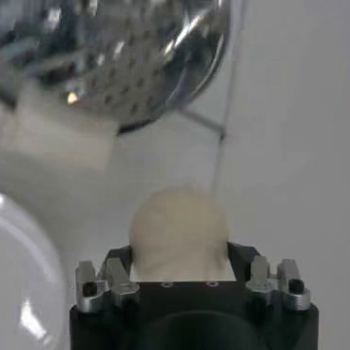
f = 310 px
1. For the log: distance between the spot at pixel <8, 155> and the steamer near <90, 56>?
A) 180 mm
B) 685 mm
C) 351 mm
A
2. Camera distance of the steamer near <90, 56>?
A) 179 mm
B) 95 mm
C) 336 mm
C
3. is the camera less than 400 mm away from the spot at pixel <91, 85>
A) Yes
B) No
A
4. How far does the spot at pixel <49, 256> lie from the point of view of this shot?
A) 258 mm
B) 401 mm
B
5. what is distance of the spot at pixel <21, 53> to the camera
A) 295 mm
B) 443 mm
A
6. Can you see whether the spot at pixel <8, 155> or the spot at pixel <312, 185> is farther from the camera?
A) the spot at pixel <312, 185>
B) the spot at pixel <8, 155>
A
7. Please estimate how far the spot at pixel <49, 256> lies from the spot at pixel <312, 185>.
A) 93 mm
B) 200 mm
C) 430 mm
D) 43 mm
C
